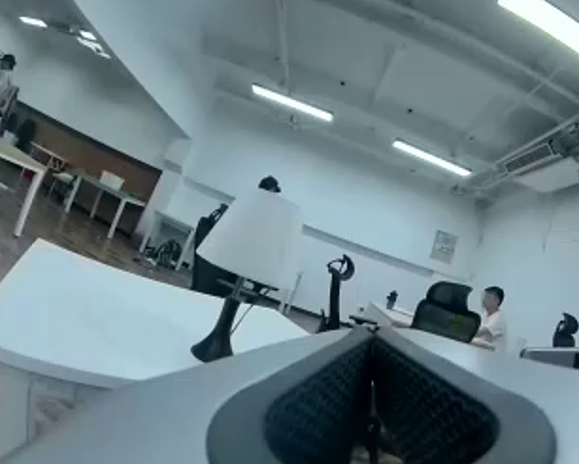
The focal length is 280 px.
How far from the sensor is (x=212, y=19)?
135.88 inches

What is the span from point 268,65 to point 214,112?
161.2cm

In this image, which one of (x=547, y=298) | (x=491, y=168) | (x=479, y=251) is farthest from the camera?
(x=479, y=251)

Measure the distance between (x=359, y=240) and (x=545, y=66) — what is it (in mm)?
3838

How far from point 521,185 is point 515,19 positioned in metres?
3.13

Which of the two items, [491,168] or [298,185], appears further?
[298,185]

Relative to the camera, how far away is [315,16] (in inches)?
108.52

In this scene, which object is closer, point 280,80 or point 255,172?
point 280,80

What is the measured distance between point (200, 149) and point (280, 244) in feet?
16.72

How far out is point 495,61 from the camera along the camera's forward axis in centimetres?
212.4

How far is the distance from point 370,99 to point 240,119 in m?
2.49

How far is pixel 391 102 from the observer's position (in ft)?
12.07

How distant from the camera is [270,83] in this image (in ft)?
13.74

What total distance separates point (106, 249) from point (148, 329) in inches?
156.30

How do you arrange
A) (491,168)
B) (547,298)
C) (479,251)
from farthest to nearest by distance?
(479,251), (491,168), (547,298)

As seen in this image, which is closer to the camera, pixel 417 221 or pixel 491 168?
pixel 491 168

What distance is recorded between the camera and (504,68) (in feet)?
6.98

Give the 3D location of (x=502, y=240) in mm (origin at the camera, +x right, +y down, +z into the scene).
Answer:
(3562, 260, 3989)

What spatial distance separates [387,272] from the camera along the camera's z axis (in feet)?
16.16

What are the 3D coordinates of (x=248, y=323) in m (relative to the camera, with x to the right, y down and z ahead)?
(-0.151, 0.322, 1.032)

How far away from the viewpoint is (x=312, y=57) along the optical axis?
349.0 centimetres

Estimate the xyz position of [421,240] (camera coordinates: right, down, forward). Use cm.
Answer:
(237.6, 20.7, 484.0)

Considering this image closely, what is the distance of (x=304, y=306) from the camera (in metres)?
5.03
